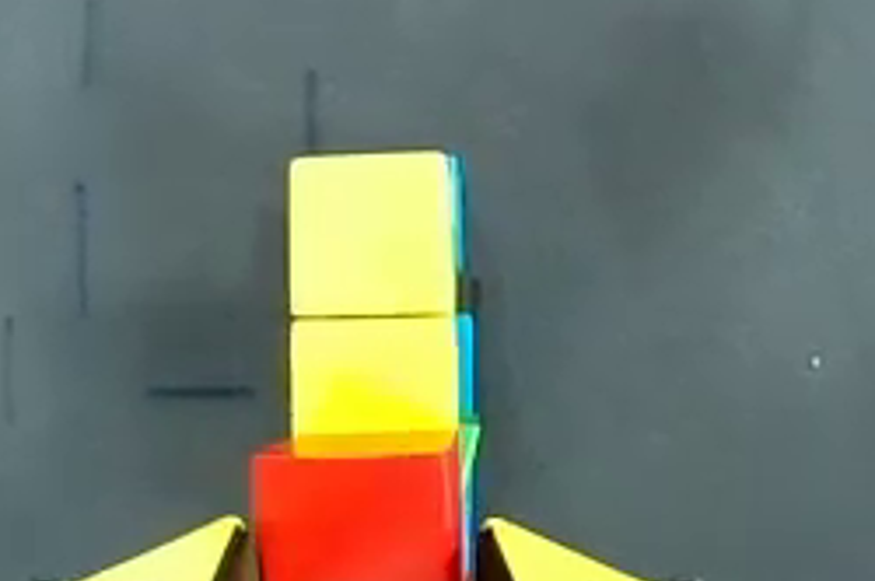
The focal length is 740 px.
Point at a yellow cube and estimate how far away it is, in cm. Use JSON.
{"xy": [369, 215], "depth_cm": 13.8}
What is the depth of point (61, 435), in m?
0.237
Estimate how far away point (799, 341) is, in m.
0.203
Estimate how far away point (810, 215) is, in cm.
20.7
